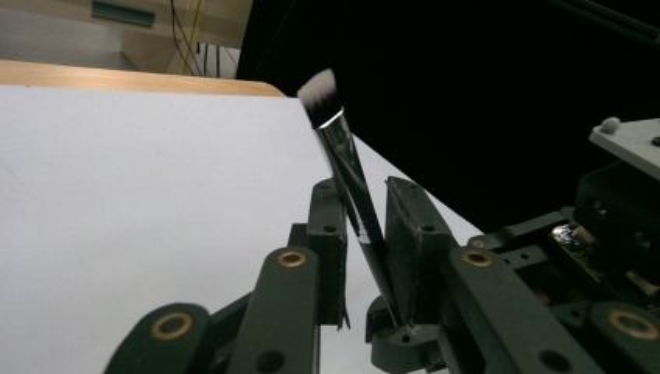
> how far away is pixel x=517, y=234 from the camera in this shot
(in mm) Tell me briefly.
Looking through the camera, pixel x=517, y=234 is about 165 mm away.
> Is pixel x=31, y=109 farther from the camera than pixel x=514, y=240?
yes
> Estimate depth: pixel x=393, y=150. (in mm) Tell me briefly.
The estimated depth of pixel x=393, y=150 from the camera is 1163 mm.
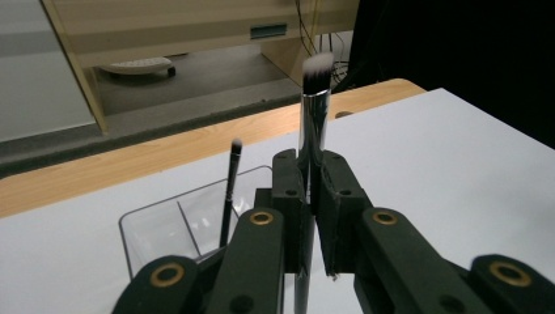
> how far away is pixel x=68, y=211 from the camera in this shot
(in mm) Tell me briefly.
Looking through the camera, pixel x=68, y=211 is about 324 mm away.
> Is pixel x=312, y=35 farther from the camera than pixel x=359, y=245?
yes
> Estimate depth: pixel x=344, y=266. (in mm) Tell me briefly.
The estimated depth of pixel x=344, y=266 from the camera is 83 mm.
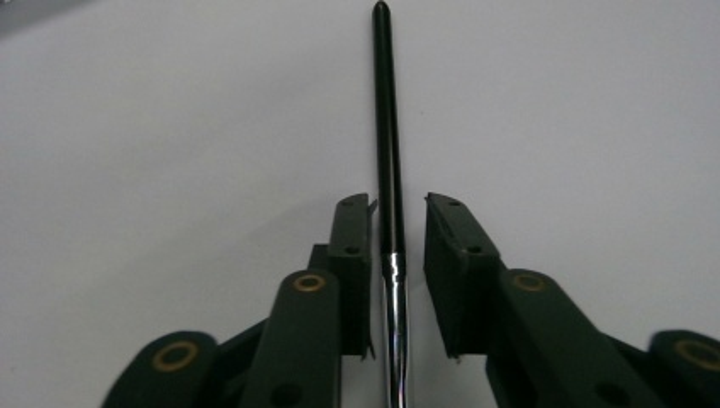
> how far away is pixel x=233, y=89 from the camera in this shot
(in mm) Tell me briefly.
Looking through the camera, pixel x=233, y=89 is about 133 mm away.
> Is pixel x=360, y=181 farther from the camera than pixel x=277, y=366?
yes
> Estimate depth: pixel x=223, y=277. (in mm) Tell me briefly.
The estimated depth of pixel x=223, y=277 from the camera is 109 mm.
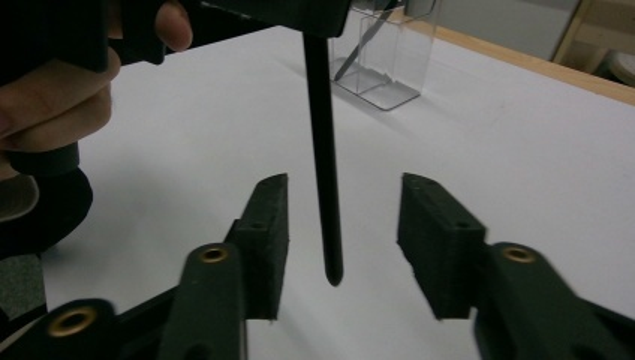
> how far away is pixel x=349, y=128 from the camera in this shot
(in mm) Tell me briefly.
Looking through the camera, pixel x=349, y=128 is about 311 mm away.
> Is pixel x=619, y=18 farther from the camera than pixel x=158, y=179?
yes
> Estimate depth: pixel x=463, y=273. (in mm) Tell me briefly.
The estimated depth of pixel x=463, y=273 from the camera is 74 mm.
